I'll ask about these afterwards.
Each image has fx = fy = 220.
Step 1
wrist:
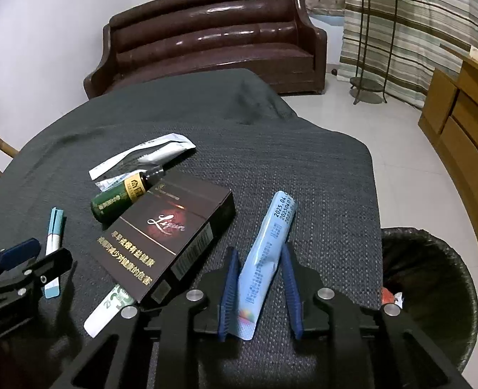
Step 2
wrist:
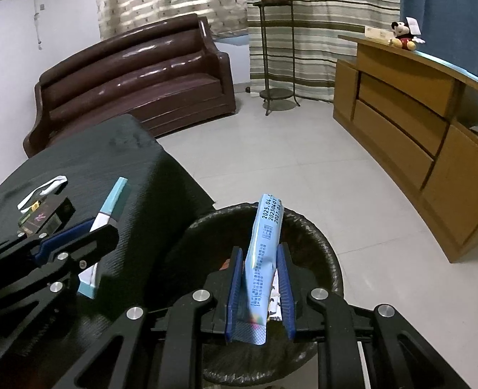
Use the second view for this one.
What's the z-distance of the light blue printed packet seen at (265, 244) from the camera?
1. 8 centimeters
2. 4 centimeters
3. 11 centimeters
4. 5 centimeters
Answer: 3
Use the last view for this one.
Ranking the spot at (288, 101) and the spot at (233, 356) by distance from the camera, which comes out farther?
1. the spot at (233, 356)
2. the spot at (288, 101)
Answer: 2
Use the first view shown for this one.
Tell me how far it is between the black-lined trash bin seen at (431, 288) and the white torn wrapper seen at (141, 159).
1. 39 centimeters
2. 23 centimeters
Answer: 1
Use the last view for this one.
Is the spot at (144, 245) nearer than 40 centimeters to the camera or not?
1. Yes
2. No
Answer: 1
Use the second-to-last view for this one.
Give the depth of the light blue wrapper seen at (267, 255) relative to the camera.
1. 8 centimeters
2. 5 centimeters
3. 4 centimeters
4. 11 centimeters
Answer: 4
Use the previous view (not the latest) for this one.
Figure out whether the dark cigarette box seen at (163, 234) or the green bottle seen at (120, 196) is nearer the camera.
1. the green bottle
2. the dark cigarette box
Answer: 2
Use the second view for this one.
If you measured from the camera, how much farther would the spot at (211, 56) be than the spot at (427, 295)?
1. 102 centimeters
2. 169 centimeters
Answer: 1
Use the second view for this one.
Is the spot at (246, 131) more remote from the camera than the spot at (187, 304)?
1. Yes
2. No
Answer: 1
